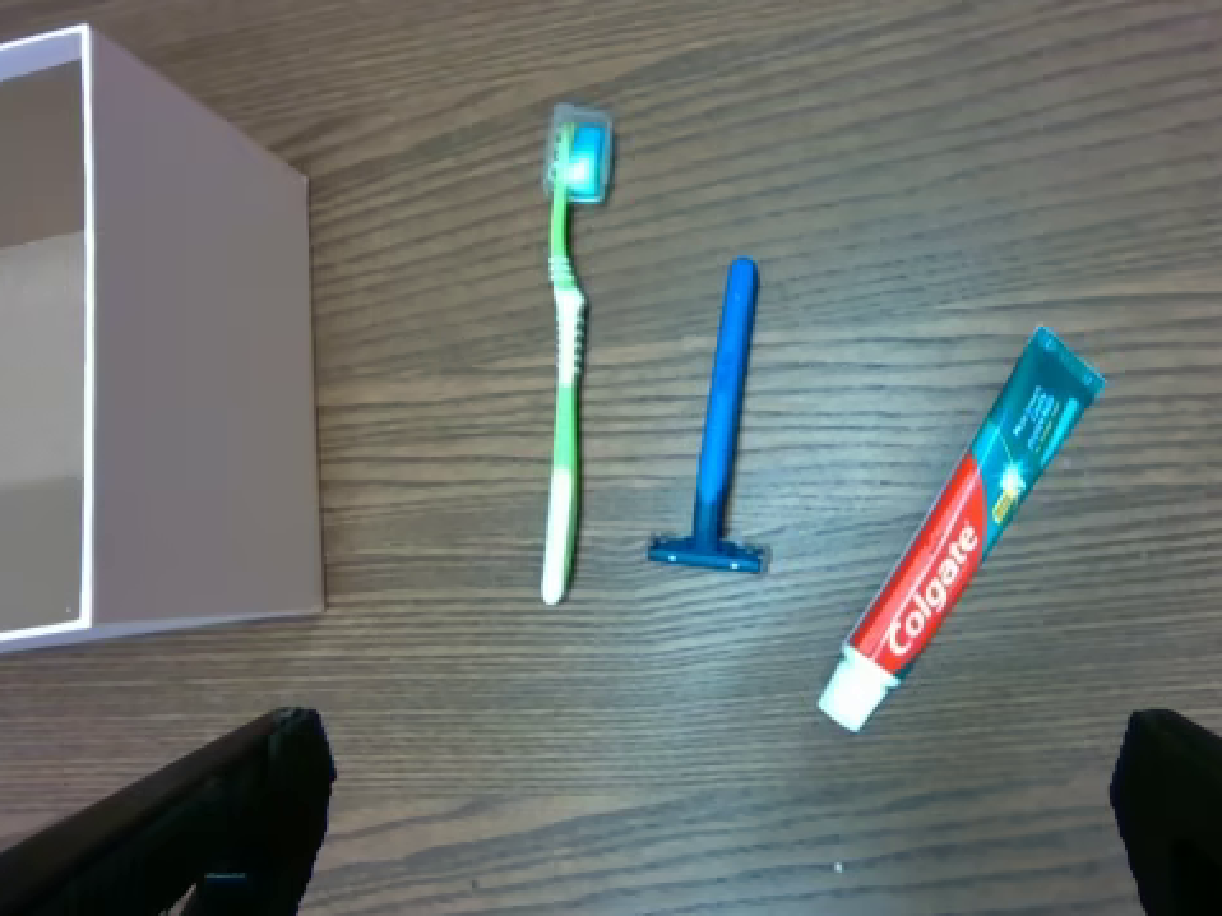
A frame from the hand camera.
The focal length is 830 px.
In a list sorted by decreasing x-coordinate, would an object exactly at the image centre come after or before the slanted toothpaste tube?
Answer:
after
Before grasping, the arm should get the slanted toothpaste tube into the image centre. Should the camera yaw right or left?
Answer:
right
